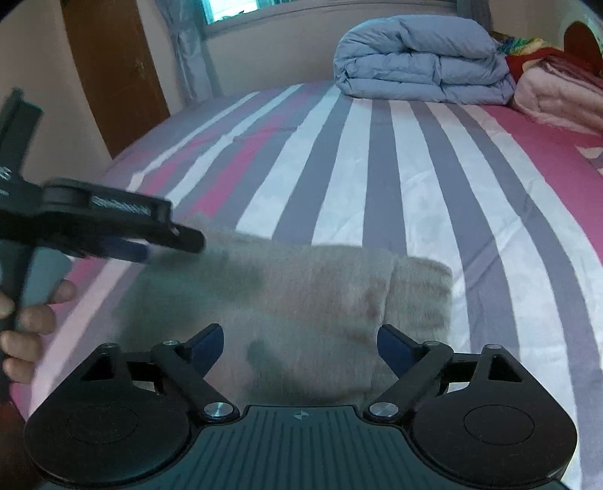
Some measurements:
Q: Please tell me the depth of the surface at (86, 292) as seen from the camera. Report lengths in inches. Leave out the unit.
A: 11.9
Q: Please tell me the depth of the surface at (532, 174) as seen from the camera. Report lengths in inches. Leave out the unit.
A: 12.5
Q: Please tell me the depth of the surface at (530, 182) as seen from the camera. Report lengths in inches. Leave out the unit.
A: 12.0
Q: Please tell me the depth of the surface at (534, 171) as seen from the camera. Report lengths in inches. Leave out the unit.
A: 12.7
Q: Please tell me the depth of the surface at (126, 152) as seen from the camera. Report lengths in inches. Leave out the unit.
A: 31.9
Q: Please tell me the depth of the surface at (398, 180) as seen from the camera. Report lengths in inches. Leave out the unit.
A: 13.7
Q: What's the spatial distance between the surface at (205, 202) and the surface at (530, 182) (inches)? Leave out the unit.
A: 19.7
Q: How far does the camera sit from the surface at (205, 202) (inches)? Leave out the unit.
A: 15.9
